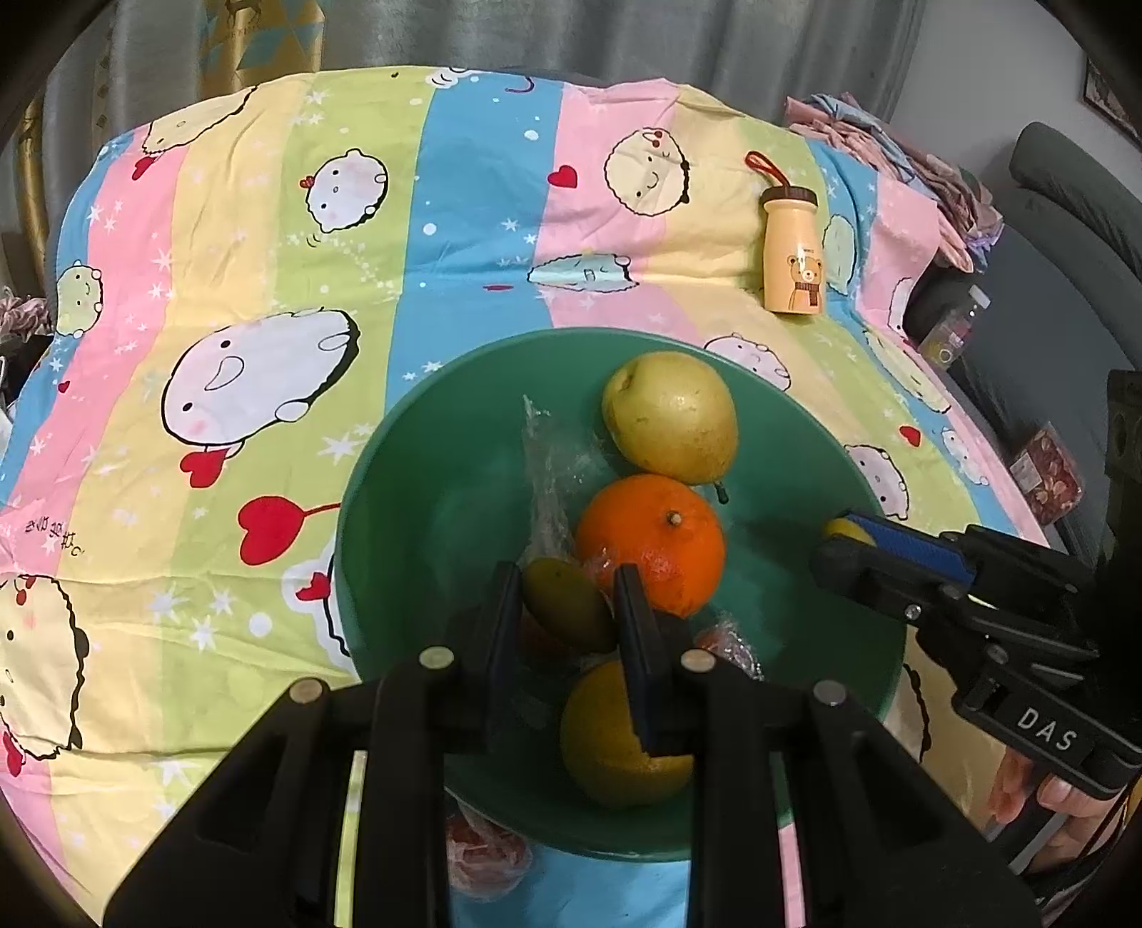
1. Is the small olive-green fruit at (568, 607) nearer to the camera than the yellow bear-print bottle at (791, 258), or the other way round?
small olive-green fruit
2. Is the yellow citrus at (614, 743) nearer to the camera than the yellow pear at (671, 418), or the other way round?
yellow citrus
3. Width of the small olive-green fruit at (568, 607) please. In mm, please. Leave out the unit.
18
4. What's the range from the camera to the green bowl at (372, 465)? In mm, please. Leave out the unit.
128
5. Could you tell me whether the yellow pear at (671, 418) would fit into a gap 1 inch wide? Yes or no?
no
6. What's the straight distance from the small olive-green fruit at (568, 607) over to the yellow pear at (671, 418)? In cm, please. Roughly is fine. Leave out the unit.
9
